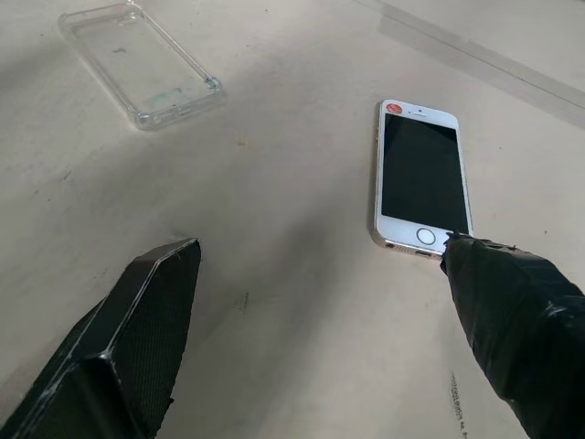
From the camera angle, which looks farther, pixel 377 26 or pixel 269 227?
pixel 377 26

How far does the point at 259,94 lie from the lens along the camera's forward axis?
23.6 cm

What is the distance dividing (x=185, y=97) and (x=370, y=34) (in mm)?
166

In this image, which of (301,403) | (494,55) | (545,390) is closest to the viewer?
(545,390)

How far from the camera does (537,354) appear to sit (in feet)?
0.210

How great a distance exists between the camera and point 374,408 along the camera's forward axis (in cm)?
13.8

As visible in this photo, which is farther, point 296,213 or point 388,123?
point 388,123

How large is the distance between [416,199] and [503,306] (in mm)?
131

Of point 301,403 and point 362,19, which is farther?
point 362,19

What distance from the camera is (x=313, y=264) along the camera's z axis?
171 millimetres

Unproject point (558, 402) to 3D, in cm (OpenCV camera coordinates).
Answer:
(4.6, 3.1, 6.0)

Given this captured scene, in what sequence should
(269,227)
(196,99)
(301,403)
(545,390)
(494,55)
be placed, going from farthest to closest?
1. (494,55)
2. (196,99)
3. (269,227)
4. (301,403)
5. (545,390)

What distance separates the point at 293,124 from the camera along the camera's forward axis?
0.735 ft

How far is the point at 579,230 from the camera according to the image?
202mm

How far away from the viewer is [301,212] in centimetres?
18.7

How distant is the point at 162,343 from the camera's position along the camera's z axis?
2.87 inches

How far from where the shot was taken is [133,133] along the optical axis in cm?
20.3

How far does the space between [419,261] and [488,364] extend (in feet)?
0.352

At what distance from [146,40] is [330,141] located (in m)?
0.154

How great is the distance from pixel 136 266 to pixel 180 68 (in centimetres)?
20.5

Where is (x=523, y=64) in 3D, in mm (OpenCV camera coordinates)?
(197, -129, 298)

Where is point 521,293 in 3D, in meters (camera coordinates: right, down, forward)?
(0.045, 0.014, 0.069)

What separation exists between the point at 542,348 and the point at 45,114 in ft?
0.804
